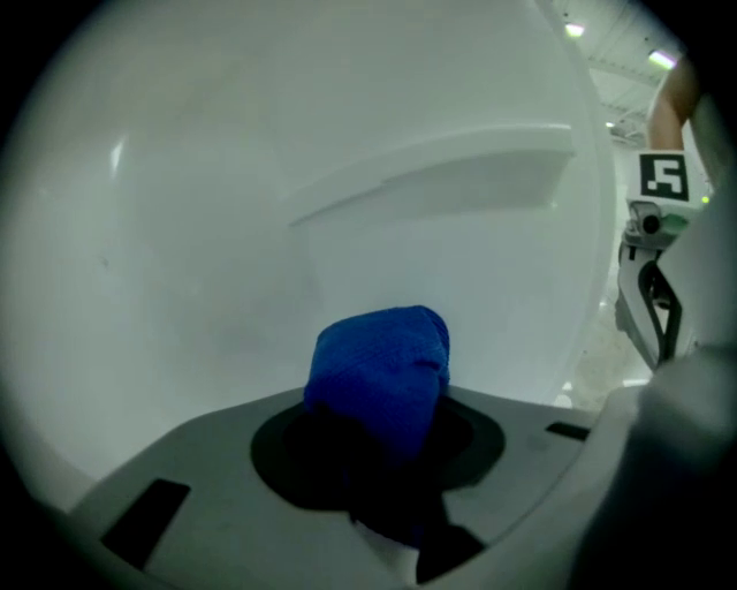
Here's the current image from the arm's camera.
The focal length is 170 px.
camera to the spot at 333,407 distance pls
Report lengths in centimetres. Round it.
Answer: 8 centimetres.
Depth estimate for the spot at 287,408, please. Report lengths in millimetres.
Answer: 79 millimetres.
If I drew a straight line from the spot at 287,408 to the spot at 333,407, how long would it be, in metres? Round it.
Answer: 0.03 metres.
